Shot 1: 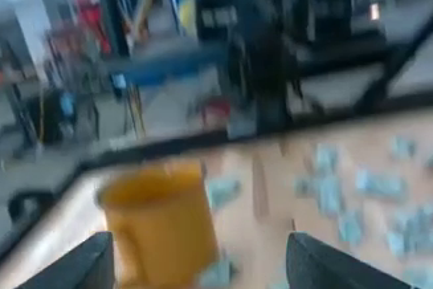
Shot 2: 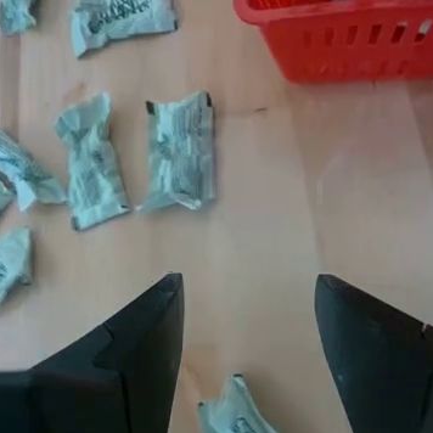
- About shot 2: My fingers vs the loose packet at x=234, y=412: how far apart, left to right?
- Left 0.003 metres
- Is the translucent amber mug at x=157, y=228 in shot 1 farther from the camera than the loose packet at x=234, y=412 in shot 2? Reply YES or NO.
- YES
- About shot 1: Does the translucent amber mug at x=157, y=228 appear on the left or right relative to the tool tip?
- Left
